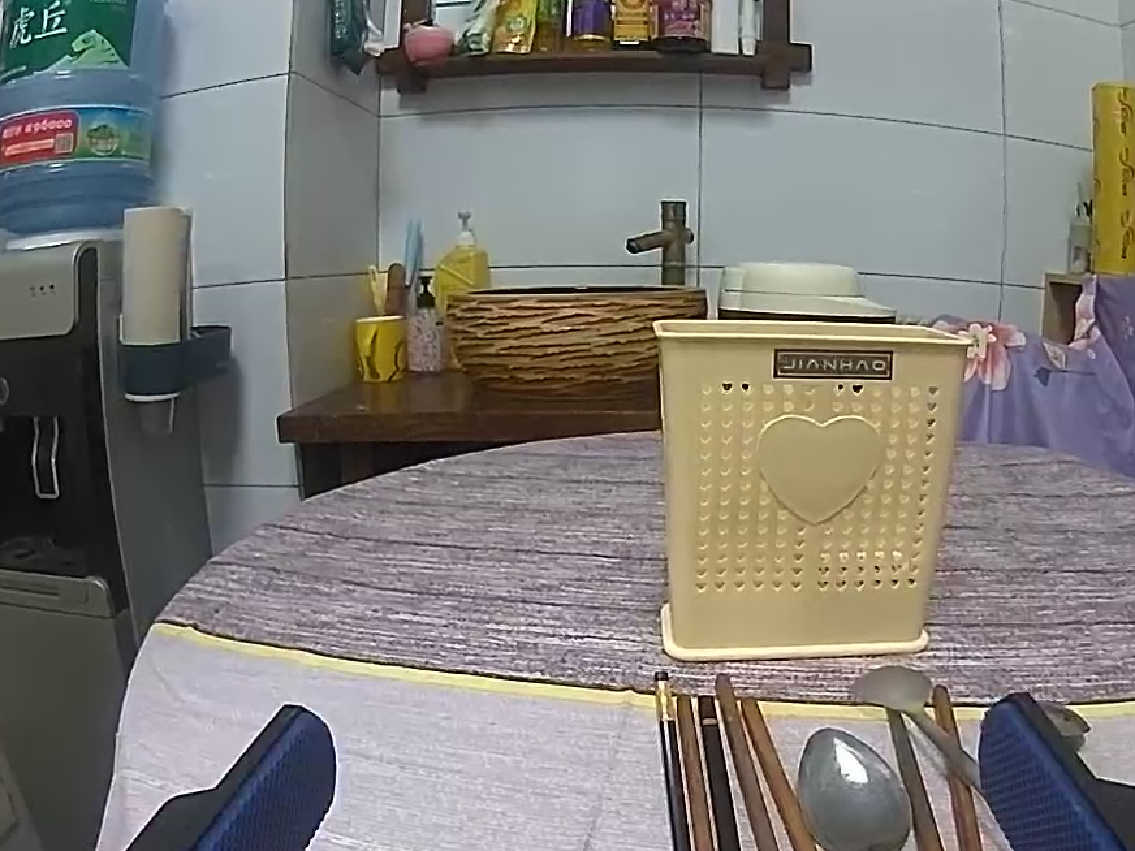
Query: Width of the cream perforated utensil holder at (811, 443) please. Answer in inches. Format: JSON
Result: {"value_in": 5.1}
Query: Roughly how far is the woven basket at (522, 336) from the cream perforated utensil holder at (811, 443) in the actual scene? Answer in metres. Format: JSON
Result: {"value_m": 0.729}
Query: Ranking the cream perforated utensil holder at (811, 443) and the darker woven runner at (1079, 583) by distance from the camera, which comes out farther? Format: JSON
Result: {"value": "darker woven runner"}
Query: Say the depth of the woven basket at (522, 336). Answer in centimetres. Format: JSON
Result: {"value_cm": 101.1}
